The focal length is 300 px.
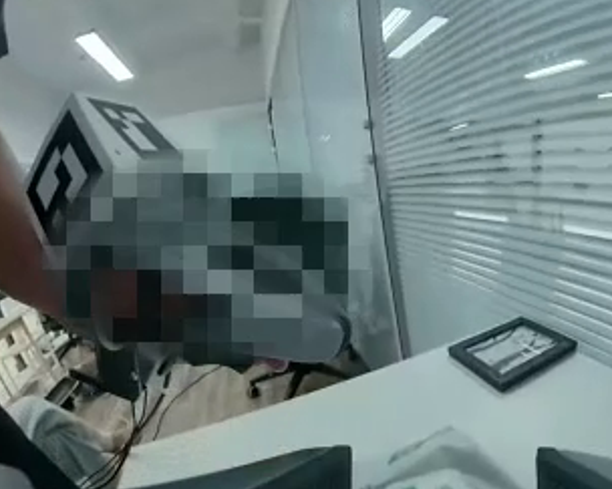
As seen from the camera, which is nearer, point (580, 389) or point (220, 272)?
point (220, 272)

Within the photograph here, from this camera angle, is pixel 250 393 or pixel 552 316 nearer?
pixel 552 316

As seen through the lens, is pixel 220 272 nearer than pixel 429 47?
Yes

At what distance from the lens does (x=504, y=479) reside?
156 millimetres

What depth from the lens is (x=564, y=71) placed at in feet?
0.994

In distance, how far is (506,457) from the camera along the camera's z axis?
7.85 inches

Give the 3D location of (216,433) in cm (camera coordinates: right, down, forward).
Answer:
(-13.5, 23.9, 38.3)

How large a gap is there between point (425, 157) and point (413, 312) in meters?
0.552

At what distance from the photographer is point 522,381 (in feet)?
0.960

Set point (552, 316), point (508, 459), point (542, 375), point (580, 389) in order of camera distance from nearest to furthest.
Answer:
point (508, 459) → point (580, 389) → point (542, 375) → point (552, 316)

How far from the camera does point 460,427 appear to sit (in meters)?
0.261

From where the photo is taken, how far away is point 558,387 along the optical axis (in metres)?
0.257

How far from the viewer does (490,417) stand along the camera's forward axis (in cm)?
25.7

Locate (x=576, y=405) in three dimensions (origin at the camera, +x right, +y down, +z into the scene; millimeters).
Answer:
(290, 181, 217)

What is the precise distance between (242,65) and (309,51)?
4.235 meters

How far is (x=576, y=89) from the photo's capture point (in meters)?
0.289

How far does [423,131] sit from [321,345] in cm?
73.1

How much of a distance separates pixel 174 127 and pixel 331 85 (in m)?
5.556

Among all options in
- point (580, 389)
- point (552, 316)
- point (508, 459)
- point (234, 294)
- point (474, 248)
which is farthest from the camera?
point (474, 248)

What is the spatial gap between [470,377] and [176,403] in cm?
241.6

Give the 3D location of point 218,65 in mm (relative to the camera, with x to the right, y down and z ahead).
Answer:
(-1659, -3030, 5364)

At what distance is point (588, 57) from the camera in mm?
260

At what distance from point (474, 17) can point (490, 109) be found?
189 millimetres
